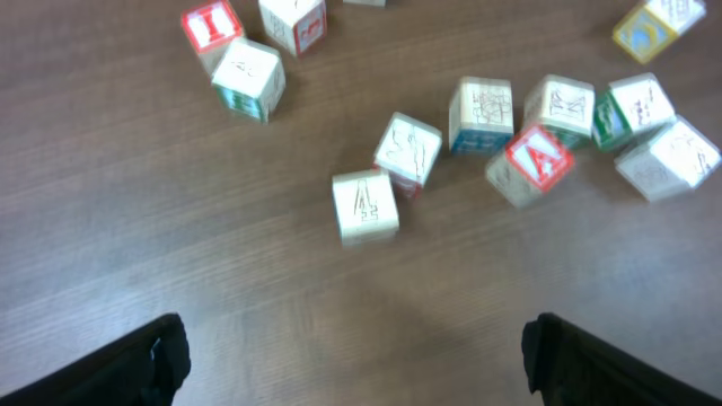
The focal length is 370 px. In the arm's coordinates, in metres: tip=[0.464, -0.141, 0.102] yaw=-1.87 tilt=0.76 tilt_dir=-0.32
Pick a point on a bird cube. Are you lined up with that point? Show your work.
Bird cube: pixel (660, 18)
Spot straight below the gripper: (355, 324)
Offset right in the picture ≈ 0.193 m
Offset up in the picture ≈ 0.186 m
Picture right, in the arm's axes = (cos(yaw), sin(yaw)) = (cos(-1.87), sin(-1.87)) = (-0.295, -0.956)
Picture up, in the arm's axes = (-sin(yaw), cos(yaw)) = (0.956, -0.295)
Move = offset right × picture right + offset up × picture up = 0.193 × (-0.295, -0.956) + 0.186 × (0.956, -0.295) = (0.121, -0.239) m
Goal = tip + move = (0.464, -0.141) + (0.121, -0.239) = (0.585, -0.380) m
Length of the move = √(0.121² + (-0.239)²) = 0.268 m
Lined up (within 0.02 m)? 0.268 ≥ 0.02, so no
